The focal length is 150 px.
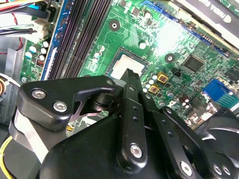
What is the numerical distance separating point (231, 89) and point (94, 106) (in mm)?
172

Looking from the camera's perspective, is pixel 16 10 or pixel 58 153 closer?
pixel 58 153

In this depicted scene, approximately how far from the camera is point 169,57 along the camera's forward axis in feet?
0.576

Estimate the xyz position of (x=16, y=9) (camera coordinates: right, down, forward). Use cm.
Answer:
(-7.8, -6.0, 11.1)

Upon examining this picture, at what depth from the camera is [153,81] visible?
0.185 metres

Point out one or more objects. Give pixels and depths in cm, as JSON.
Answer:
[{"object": "cpu", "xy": [125, 66], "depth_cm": 17.7}]

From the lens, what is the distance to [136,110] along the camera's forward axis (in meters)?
0.092

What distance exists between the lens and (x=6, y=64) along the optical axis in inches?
7.51

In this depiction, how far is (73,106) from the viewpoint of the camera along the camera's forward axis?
0.075 meters

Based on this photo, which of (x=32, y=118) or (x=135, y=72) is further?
(x=135, y=72)

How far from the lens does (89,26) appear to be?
0.157 meters

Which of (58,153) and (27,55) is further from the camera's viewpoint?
(27,55)

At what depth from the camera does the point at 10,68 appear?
0.637 feet

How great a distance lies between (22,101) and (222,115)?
169mm

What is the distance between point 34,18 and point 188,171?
0.188 meters

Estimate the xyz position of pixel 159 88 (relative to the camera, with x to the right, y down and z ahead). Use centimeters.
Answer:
(5.5, -0.1, 19.9)

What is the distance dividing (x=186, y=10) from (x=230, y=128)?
0.395ft

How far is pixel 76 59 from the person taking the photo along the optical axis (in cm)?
17.6
